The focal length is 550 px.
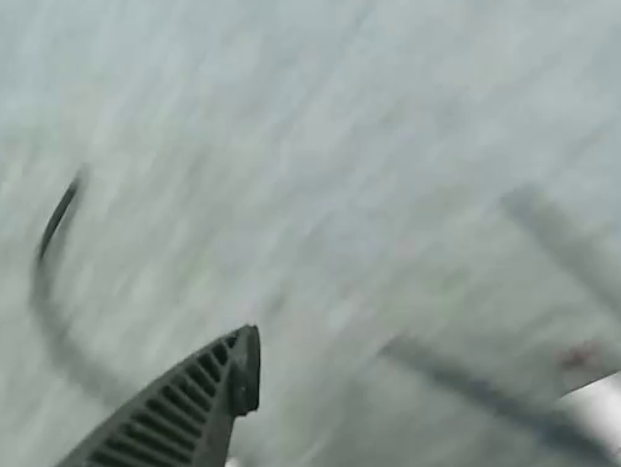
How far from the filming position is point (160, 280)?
22.1 cm

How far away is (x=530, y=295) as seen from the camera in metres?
0.23

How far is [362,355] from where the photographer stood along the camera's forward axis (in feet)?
0.68

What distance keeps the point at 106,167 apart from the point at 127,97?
4.4 cm

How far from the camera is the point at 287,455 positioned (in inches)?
7.43

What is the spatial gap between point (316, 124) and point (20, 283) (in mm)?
147

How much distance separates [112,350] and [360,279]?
0.10 meters

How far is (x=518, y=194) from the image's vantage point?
253 millimetres

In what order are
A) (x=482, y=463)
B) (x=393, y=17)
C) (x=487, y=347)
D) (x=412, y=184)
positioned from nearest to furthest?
(x=482, y=463) < (x=487, y=347) < (x=412, y=184) < (x=393, y=17)

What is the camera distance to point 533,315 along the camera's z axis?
0.22 meters

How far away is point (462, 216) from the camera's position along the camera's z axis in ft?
0.80

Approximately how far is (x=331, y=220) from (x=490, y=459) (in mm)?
110

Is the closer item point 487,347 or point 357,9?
point 487,347

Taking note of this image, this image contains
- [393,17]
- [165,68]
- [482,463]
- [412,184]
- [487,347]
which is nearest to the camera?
[482,463]

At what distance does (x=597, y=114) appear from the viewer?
0.28 meters

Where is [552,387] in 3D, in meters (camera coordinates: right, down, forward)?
(0.090, 0.057, 0.205)

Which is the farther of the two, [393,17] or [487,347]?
[393,17]

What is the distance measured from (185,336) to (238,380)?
3.97 inches

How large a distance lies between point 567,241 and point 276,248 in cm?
12.5

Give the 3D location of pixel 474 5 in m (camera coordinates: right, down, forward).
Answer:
(0.096, -0.134, 0.329)

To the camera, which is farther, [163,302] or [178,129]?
[178,129]

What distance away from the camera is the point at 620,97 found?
292 millimetres

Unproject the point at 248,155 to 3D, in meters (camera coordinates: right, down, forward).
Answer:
(-0.029, -0.036, 0.258)
